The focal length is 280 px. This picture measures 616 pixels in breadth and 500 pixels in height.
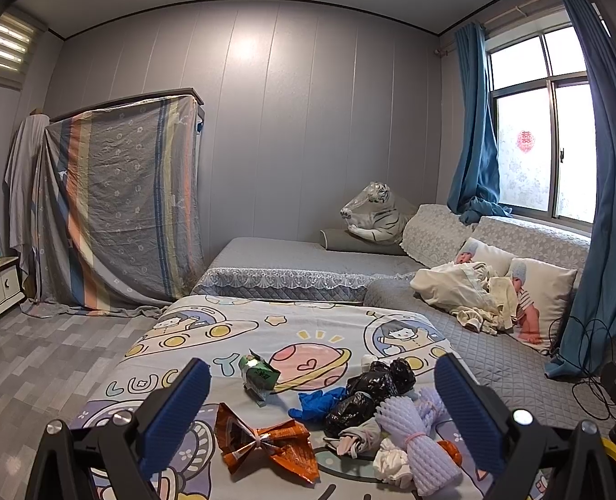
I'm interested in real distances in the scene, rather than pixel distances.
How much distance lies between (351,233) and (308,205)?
0.464m

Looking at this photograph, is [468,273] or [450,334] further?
[468,273]

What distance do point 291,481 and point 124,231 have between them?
2074 millimetres

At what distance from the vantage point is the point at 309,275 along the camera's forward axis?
1.559m

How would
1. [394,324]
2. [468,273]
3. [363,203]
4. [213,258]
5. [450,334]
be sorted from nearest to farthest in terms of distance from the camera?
[394,324], [450,334], [468,273], [363,203], [213,258]

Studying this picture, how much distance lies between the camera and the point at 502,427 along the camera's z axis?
55 mm

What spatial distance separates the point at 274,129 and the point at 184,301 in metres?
1.963

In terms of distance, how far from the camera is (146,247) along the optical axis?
1811mm

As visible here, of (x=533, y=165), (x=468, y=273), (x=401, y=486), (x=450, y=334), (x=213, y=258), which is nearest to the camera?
(x=401, y=486)

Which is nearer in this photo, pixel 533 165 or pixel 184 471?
pixel 184 471

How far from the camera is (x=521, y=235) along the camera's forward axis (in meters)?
1.220

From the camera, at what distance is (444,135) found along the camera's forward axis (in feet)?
7.951

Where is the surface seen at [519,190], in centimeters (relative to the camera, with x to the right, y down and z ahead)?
(160.0, -50.8, 165.1)

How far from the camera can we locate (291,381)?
0.442 m

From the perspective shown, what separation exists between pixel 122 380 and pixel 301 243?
2.038 metres

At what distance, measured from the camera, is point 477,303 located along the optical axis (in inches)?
40.31

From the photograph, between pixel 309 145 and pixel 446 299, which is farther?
pixel 309 145

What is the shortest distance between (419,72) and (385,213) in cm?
163.0

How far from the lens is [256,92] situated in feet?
7.170

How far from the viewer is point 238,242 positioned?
2200mm

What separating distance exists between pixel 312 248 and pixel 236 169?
0.965 meters

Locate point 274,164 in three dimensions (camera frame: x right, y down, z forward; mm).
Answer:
(-299, -753, 2350)

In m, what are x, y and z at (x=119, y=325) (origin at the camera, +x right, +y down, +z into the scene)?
(-1.361, 0.495, 1.615)
